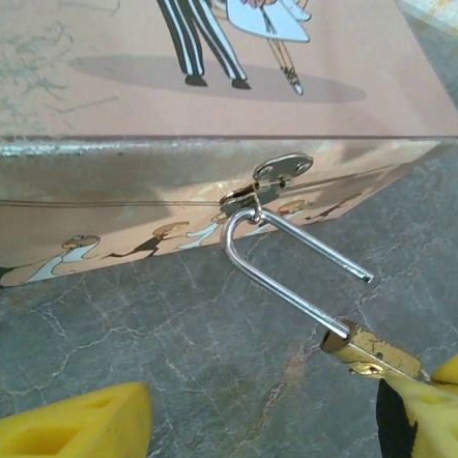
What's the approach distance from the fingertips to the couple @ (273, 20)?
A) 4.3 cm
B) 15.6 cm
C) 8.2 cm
C) 8.2 cm
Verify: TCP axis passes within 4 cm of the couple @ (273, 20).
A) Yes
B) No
B) No
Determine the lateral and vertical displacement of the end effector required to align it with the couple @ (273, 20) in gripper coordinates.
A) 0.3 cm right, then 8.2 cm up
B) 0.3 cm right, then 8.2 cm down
A) 0.3 cm right, then 8.2 cm up
